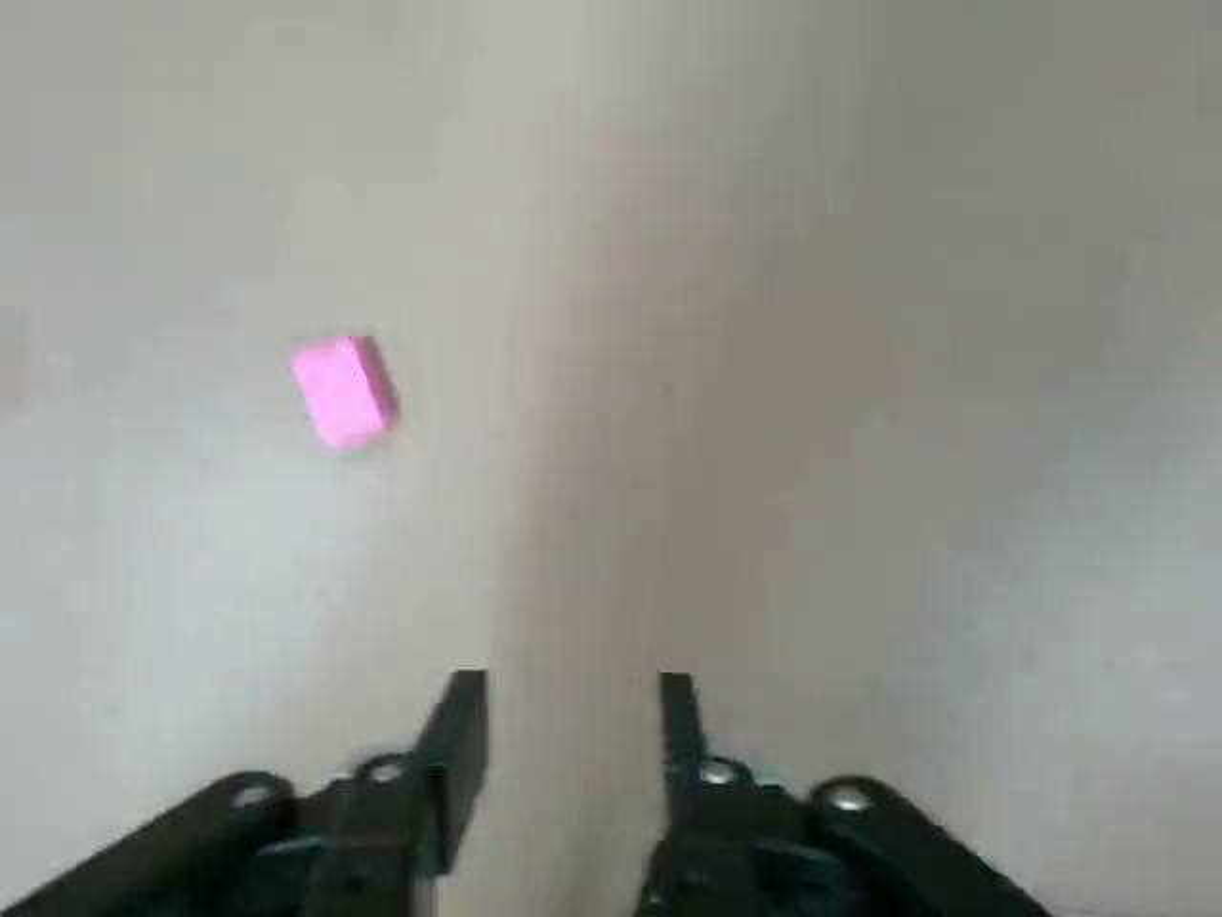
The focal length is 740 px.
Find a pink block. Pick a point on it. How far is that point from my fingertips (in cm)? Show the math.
Where the fingertips would meet: pixel (575, 709), depth ≈ 15.6 cm
Pink block: pixel (337, 371), depth ≈ 26.0 cm
Ahead = object depth − fingertip depth = 26.0 − 15.6 = 10.4 cm
Right of the fingertips ≈ -8.9 cm
Down from the fingertips ≈ -8.5 cm
Straight-line distance = √(ahead² + right² + down²) = √(10.4² + (-8.9)² + (-8.5)²) = 16.1 cm
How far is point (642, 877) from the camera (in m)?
0.300
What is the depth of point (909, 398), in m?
0.277
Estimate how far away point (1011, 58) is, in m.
0.262
